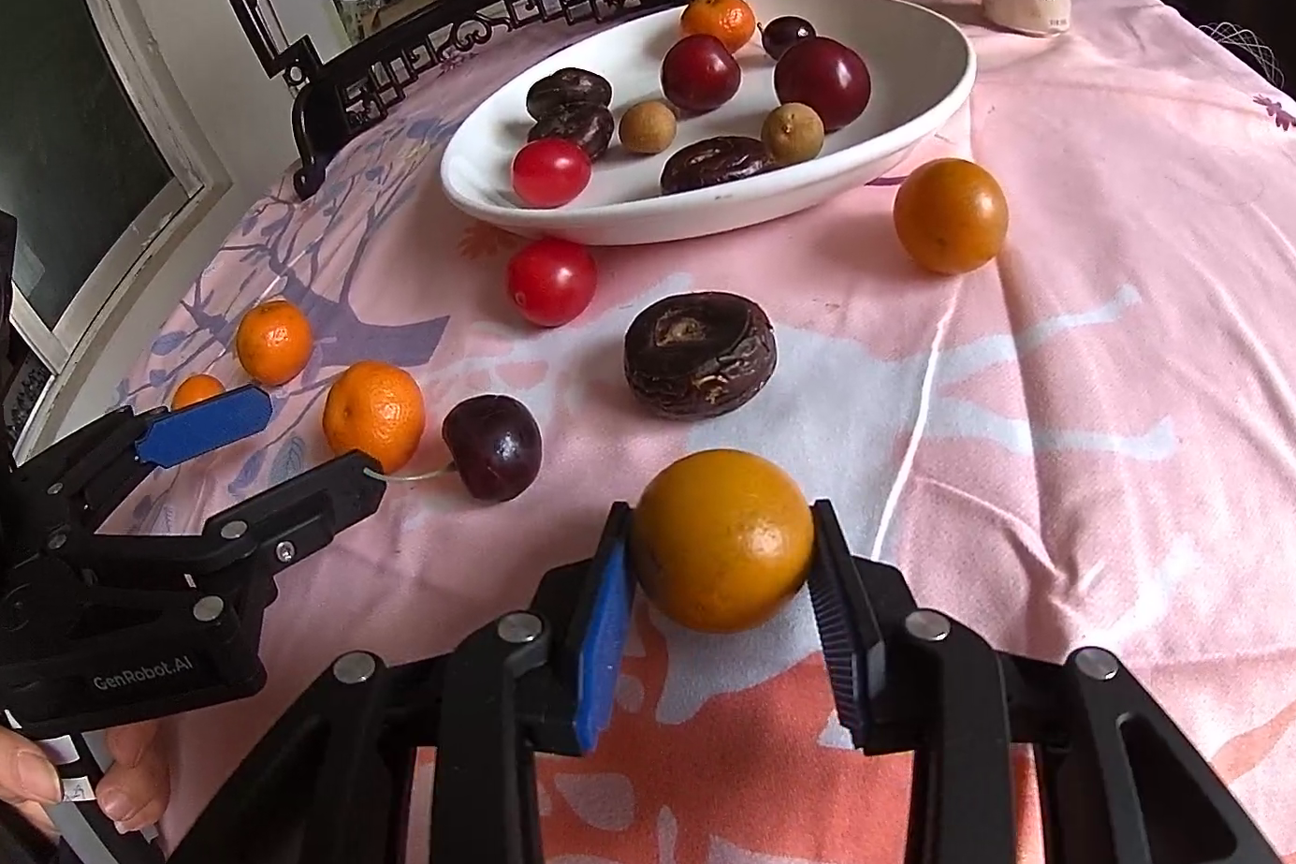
Operator: To swap the places of the dark cherry at pixel column 492, row 446 and the orange fruit at pixel column 723, row 538, which way in the image must the dark cherry at pixel column 492, row 446 move, right or left? Return JSON.
Robot: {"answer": "right"}
Operator: To drag a selection box from the center of the dark cherry at pixel column 492, row 446 to the center of the red tomato at pixel column 551, row 282 in top-origin pixel coordinates, would the y displacement be negative or positive? Return JSON.
Robot: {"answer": "negative"}
Operator: If the dark dried fruit at pixel column 700, row 353 is handed over to where the dark cherry at pixel column 492, row 446 sits, which way does it travel in the image, left or right? Return JSON.
Robot: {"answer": "left"}
Operator: If someone viewed this photo upside down, would the red tomato at pixel column 551, row 282 look higher than the dark cherry at pixel column 492, row 446 to them? Return JSON.
Robot: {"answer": "no"}
